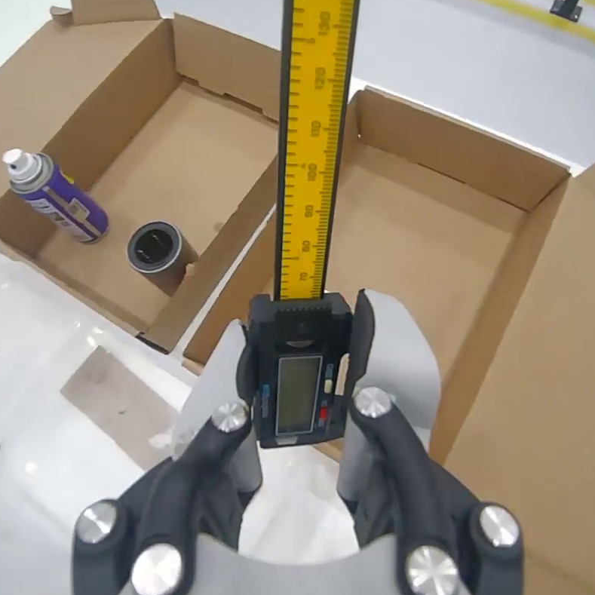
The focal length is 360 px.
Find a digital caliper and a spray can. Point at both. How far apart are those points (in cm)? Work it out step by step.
Digital caliper: at (308, 136), depth ≈ 8.8 cm
Spray can: at (57, 200), depth ≈ 32.2 cm
Gap across the image ≈ 23.9 cm
Depth gap = 32.2 - 8.8 = 23.4 cm
Total distance = sqrt(gap across the image^2 + depth gap^2) = sqrt(23.9^2 + 23.4^2) = 33.4 cm
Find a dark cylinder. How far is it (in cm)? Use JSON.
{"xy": [157, 247], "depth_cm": 32.6}
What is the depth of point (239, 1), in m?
1.670
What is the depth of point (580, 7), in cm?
154.6
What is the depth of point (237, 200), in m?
0.393
